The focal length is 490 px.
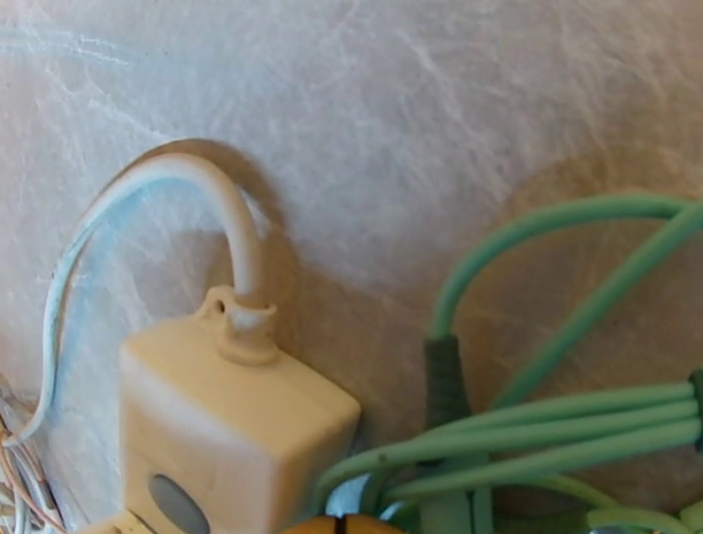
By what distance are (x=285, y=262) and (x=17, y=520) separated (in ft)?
1.012

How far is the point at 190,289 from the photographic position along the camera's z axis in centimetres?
13.0

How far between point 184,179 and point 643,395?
113 millimetres

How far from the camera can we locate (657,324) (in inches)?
2.95

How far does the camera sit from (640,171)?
0.072m

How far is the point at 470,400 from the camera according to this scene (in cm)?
9.4

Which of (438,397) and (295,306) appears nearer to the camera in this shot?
(438,397)

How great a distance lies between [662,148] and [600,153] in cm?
1.2

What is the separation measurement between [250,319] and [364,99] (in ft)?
0.173

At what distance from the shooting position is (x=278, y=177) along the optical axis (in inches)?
4.30

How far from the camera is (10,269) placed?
20.3 centimetres

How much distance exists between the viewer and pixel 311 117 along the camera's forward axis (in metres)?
0.102

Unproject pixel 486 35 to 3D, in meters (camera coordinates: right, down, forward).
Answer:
(0.026, -0.044, 0.081)

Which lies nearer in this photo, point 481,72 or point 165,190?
point 481,72

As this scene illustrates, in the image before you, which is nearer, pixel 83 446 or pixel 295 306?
pixel 295 306

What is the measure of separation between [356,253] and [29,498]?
286 mm

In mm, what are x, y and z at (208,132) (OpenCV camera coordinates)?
(-37, -35, 118)

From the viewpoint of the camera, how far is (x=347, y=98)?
97 mm

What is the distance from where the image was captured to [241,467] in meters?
0.091

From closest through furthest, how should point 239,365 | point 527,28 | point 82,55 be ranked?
1. point 527,28
2. point 239,365
3. point 82,55

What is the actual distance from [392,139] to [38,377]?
0.217m

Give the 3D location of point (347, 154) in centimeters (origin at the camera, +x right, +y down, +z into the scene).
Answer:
(-0.1, -2.3, 10.0)

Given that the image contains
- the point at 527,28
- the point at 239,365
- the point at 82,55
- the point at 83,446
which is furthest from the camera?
the point at 83,446
